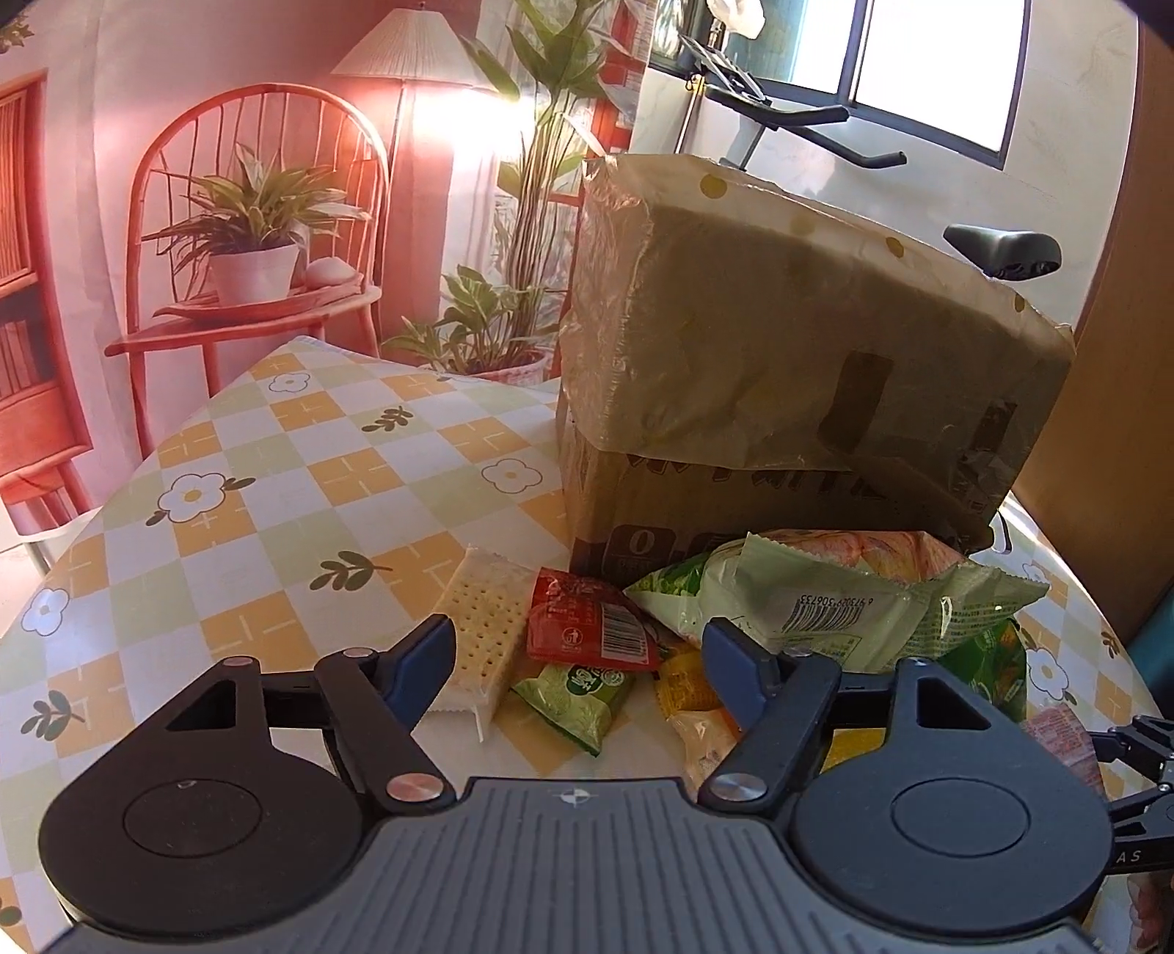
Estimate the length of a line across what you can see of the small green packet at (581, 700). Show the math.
Physical size ~ 4.3 cm
Edge pixels: (532, 676), (614, 716)
Size in pixels = sqrt((614 - 532)**2 + (716 - 676)**2) = 91 px
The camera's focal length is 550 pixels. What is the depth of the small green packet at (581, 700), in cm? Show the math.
Depth = focal length * physical size / size in pixels = 550 * 4.3 / 91 = 26.0 cm
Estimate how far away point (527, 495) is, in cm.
38.7
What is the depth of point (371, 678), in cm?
9.8
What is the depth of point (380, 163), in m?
0.695
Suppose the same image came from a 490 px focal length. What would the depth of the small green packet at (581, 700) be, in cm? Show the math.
Depth = focal length * physical size / size in pixels = 490 * 4.3 / 91 = 23.2 cm
